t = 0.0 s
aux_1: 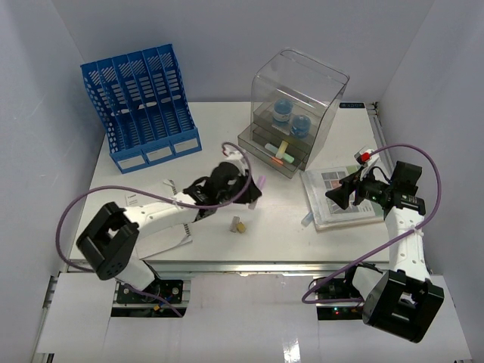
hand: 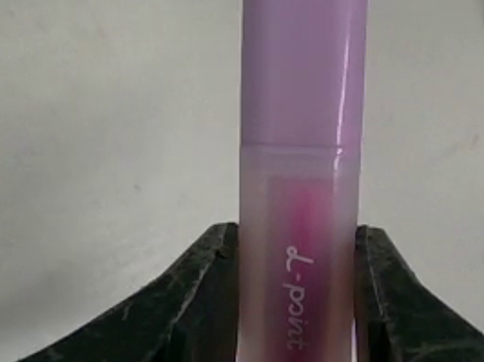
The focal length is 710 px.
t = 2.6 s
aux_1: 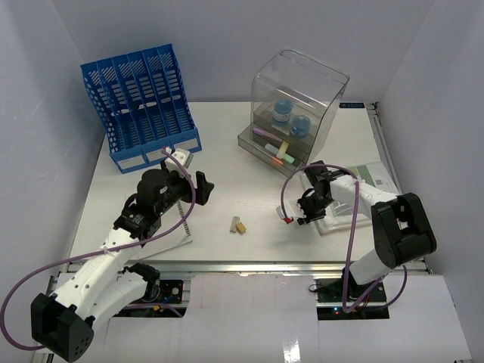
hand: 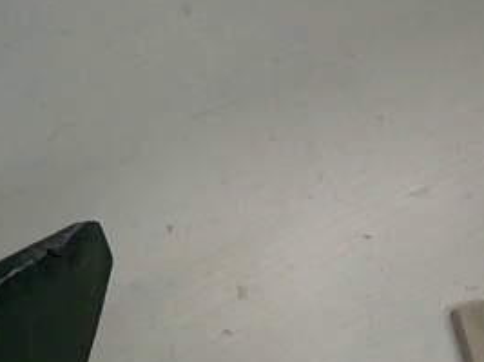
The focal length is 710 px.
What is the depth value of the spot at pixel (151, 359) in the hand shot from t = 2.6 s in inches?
12.7 in
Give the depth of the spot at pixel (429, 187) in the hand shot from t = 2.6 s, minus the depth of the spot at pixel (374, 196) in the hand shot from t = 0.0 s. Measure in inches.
2.7 in
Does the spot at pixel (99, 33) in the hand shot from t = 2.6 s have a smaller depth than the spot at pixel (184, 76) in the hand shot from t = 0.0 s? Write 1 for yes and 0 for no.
0
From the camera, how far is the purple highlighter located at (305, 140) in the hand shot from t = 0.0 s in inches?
5.0 in
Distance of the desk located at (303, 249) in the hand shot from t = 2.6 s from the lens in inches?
13.4 in
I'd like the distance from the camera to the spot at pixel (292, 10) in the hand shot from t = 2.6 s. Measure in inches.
15.0 in
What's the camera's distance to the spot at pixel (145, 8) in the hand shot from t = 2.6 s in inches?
14.8 in
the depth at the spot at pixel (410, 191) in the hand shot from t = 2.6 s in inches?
13.9 in
